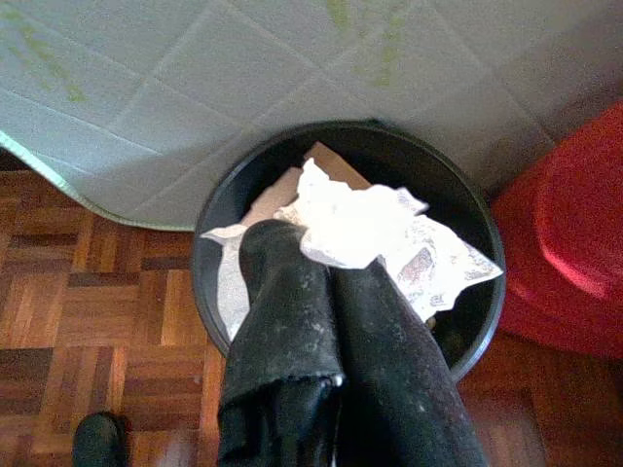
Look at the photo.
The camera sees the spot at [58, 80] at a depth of 333 millimeters.
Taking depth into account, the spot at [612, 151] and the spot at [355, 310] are 349 millimeters apart.
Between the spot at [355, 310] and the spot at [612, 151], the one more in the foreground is the spot at [355, 310].
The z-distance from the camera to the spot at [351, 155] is 445 millimeters.
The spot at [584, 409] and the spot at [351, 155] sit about 522 millimeters from each other.
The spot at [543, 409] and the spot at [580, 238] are 363 millimeters apart.
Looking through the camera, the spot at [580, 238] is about 353 millimeters away.
